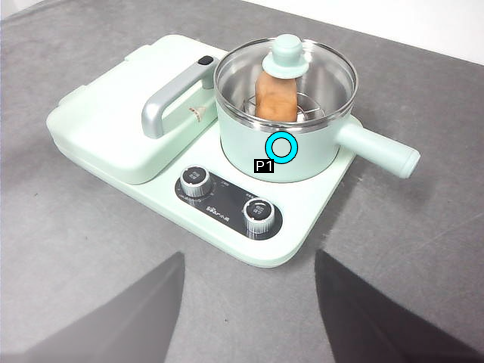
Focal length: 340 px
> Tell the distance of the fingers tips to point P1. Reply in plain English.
Measured at the fingertips, my distance to point P1 is 0.239 meters.
